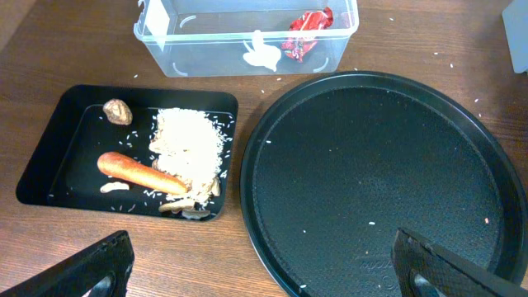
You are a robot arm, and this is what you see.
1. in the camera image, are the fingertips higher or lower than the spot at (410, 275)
The fingertips are higher in the camera image.
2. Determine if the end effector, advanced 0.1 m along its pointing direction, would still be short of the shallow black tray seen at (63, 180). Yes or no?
yes
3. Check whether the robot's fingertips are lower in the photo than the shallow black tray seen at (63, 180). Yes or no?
Yes.
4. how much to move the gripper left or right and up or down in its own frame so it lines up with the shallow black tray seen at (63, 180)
Shift 290 mm to the left and 136 mm down.
